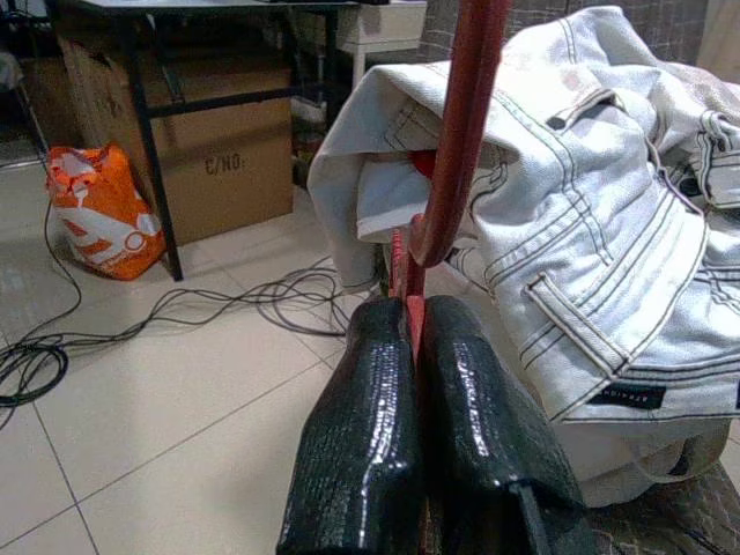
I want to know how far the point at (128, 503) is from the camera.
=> 80.1 cm
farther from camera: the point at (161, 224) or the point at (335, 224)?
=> The point at (161, 224)
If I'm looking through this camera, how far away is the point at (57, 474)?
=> 82.4 cm
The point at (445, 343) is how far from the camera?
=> 7.4 cm
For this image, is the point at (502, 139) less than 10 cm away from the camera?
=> No
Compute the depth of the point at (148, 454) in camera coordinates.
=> 87.0 cm
